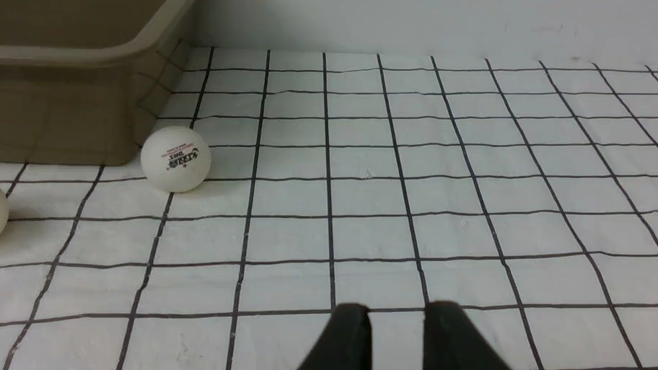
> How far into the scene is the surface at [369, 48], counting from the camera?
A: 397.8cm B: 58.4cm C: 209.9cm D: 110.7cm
B
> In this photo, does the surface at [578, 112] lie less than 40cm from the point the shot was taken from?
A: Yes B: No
B
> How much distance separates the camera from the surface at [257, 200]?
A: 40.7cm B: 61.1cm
A
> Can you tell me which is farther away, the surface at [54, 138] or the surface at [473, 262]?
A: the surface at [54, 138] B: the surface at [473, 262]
A
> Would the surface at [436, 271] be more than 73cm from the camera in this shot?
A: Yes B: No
B
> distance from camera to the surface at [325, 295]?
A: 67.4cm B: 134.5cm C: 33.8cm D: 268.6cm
C
